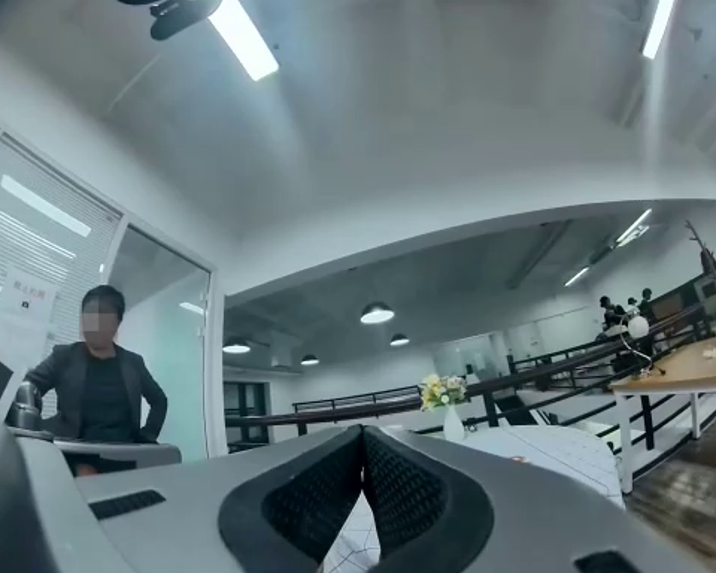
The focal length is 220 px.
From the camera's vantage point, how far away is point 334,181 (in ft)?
7.55

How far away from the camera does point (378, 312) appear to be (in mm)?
3227

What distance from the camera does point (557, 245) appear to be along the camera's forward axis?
13.156 ft

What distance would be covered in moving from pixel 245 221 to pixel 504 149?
9.420ft

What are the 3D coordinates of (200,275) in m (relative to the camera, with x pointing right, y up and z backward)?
(-1.458, 0.139, -1.887)

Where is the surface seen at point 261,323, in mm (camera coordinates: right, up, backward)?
(-2289, -826, -5093)

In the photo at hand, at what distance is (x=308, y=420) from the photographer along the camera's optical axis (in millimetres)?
1448

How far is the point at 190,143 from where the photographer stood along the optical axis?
6.131ft

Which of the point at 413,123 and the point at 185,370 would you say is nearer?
the point at 185,370

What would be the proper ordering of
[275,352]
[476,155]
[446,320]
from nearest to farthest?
[476,155], [275,352], [446,320]

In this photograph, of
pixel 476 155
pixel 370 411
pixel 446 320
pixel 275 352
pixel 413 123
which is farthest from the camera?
pixel 446 320

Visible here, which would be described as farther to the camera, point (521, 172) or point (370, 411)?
point (521, 172)

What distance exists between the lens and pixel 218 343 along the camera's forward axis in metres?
1.76

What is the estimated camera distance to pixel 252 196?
8.439 feet

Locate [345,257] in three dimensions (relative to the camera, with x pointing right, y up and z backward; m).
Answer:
(-0.103, 0.237, -1.840)

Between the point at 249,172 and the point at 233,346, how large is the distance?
2.96 m

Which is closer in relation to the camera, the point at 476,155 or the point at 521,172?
the point at 521,172

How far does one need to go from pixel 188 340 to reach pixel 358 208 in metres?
1.86

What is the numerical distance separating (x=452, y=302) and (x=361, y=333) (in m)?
2.60

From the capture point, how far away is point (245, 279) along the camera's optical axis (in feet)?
6.84

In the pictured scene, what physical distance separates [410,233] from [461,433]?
4.637ft

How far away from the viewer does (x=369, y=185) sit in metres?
2.12

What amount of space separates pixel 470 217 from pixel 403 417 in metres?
5.69
